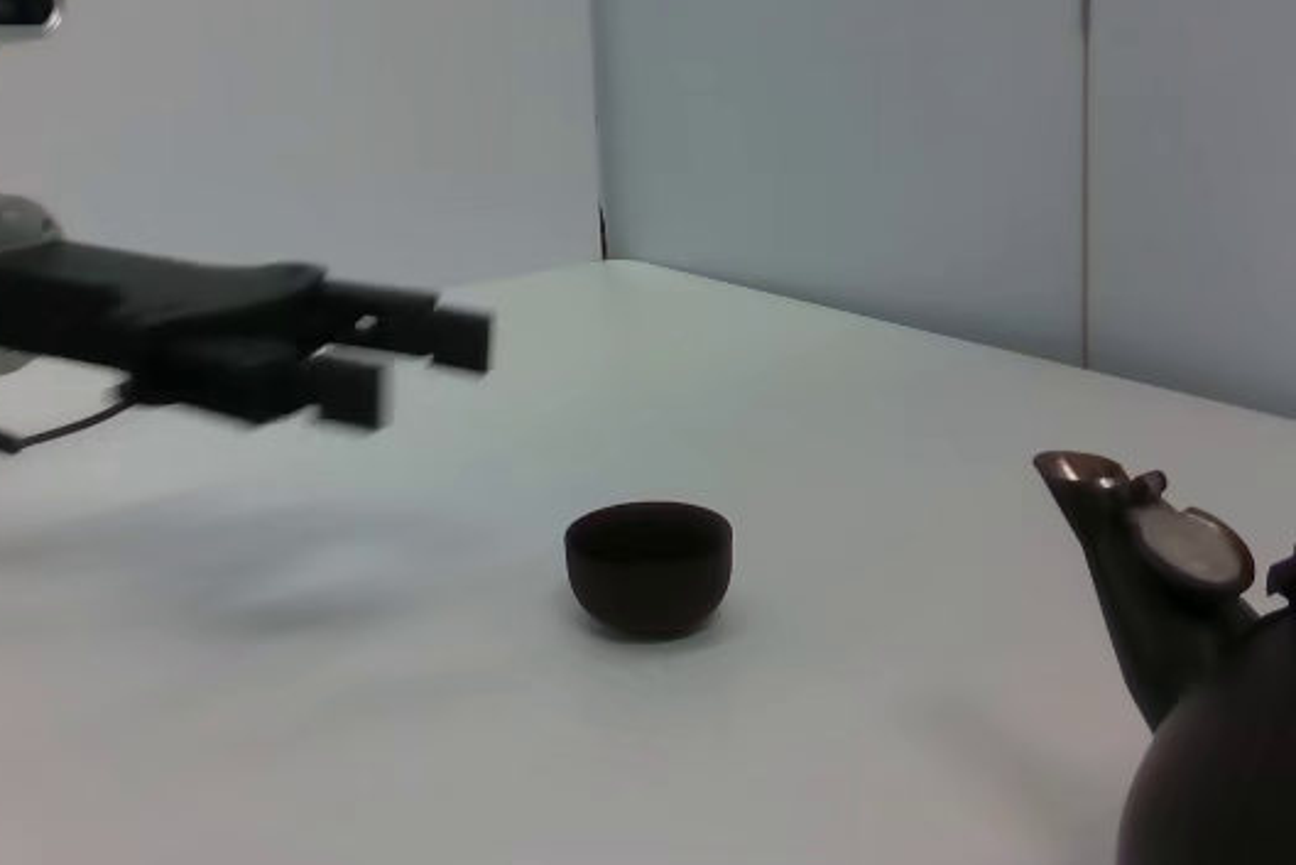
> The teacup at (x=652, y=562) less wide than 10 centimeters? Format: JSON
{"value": true}
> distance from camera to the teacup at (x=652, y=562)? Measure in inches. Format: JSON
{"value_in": 18.0}
